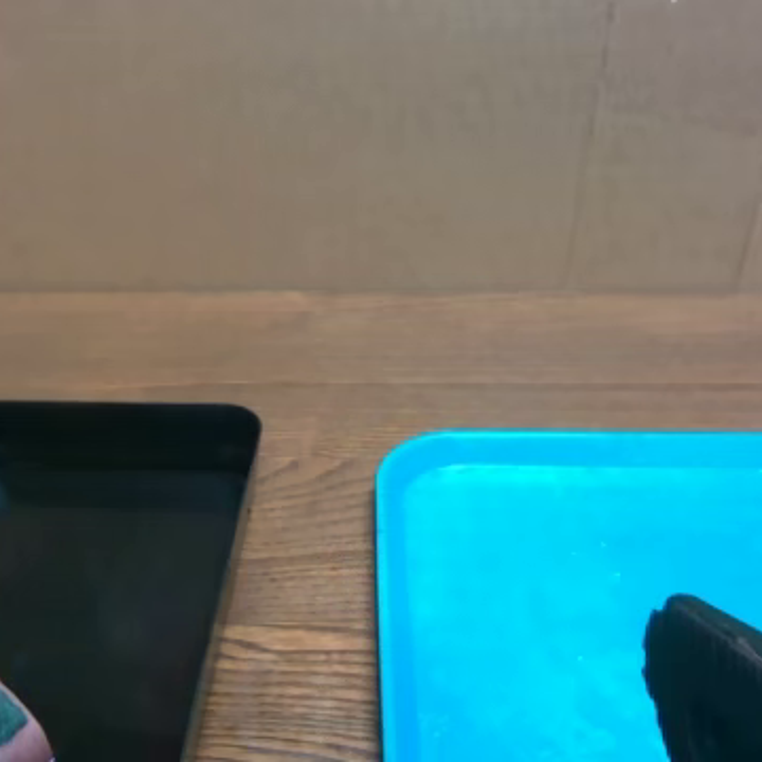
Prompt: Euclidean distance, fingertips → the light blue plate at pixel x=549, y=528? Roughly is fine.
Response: It measures 280 mm.

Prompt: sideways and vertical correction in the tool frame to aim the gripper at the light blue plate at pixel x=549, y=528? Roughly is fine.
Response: The gripper should go 116 mm to the right and 146 mm down.

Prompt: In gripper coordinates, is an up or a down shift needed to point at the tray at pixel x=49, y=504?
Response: For pointing at the tray at pixel x=49, y=504, the required vertical shift in the gripper's own frame is down.

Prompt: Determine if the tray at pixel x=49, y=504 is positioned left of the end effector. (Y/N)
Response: Y

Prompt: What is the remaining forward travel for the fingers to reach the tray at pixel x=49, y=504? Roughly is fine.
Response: Around 233 mm to go.

